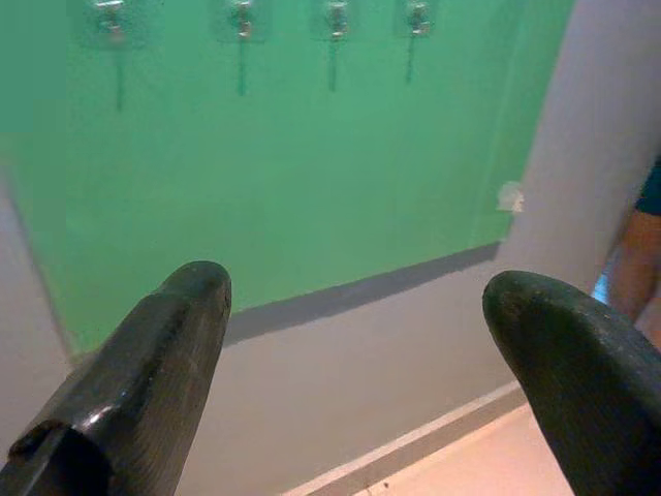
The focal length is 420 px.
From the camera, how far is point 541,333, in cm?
~8.0 centimetres
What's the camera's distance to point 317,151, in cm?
~42.3 centimetres
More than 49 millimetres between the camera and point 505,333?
yes
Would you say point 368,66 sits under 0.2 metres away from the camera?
no
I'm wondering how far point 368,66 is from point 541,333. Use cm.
~37.8 centimetres
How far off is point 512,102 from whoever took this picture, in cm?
~51.9 centimetres
